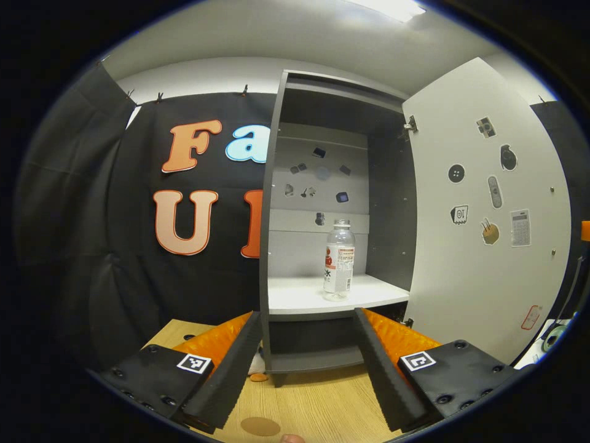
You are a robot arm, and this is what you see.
Q1. How far would I have to move to get from the surface at (x=292, y=196) to the surface at (x=195, y=138) in a straight line?
A. 65 cm B. 104 cm C. 26 cm D. 41 cm
A1. A

Q2. Does the surface at (x=195, y=138) lie beyond 50 cm of the camera?
A. Yes B. No
A2. A

Q3. Determine whether the surface at (x=319, y=349) is located at a distance greater than 100 cm from the camera.
A. Yes B. No
A3. B

Q4. Need depth of the surface at (x=321, y=158) from the camera.
A. 70 cm B. 46 cm
A4. A

Q5. How far away does the surface at (x=292, y=196) sit from the point where this was shot?
A. 67 cm B. 31 cm
A5. A

Q6. Estimate depth: the surface at (x=149, y=187).
A. 76 cm B. 38 cm
A6. A

